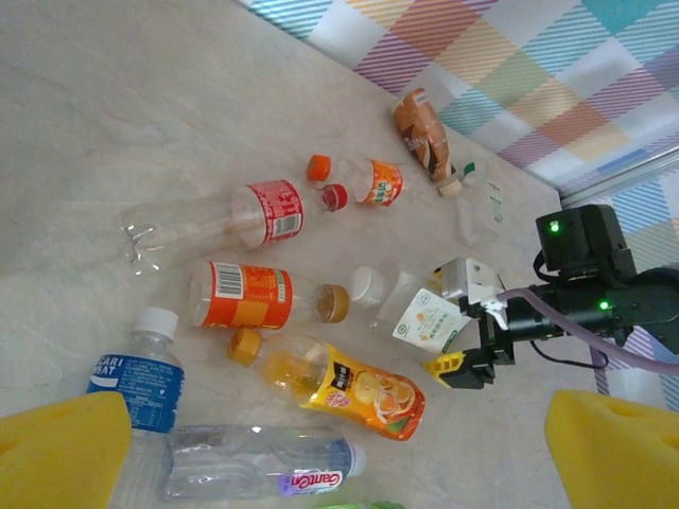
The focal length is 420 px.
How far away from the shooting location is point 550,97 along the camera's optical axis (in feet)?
2.242

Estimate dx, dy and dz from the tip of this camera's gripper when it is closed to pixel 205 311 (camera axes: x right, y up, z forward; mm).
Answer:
(-108, -11, 254)

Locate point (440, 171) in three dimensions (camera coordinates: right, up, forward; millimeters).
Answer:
(162, 128, 628)

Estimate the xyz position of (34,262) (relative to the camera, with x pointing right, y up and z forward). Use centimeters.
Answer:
(-23.5, -0.5, 32.4)

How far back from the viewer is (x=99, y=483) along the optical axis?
3.25 inches

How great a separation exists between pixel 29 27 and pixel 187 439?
1.302ft

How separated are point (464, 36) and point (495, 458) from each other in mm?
579

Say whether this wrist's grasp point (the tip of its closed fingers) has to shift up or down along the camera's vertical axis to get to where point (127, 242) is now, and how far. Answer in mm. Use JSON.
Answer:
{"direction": "up", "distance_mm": 46}

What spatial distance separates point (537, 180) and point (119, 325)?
0.831 metres

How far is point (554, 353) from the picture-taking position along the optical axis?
2.300ft

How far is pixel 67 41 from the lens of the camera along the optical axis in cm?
39.5

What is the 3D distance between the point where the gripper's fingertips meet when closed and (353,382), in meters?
0.305

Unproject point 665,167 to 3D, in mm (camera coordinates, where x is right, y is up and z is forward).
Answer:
(637, 171, 791)

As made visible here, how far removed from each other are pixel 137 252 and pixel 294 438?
217 mm

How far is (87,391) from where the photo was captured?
0.289 m

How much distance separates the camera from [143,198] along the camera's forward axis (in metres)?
0.389

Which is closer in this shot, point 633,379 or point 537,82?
point 537,82

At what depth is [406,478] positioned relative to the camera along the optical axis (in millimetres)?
456

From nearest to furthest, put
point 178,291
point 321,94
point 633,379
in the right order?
point 178,291 < point 321,94 < point 633,379

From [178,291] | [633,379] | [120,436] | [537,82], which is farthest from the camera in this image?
[633,379]

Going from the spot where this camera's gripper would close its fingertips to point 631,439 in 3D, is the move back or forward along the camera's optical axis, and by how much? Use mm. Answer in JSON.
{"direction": "back", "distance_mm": 25}

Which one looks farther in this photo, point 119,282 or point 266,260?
point 266,260

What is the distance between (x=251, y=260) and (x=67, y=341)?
17.7 cm

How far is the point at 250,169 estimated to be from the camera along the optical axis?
0.469 m

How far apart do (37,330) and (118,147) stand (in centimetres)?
17.8

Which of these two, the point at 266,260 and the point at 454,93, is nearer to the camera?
the point at 266,260

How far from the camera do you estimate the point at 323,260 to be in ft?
1.594
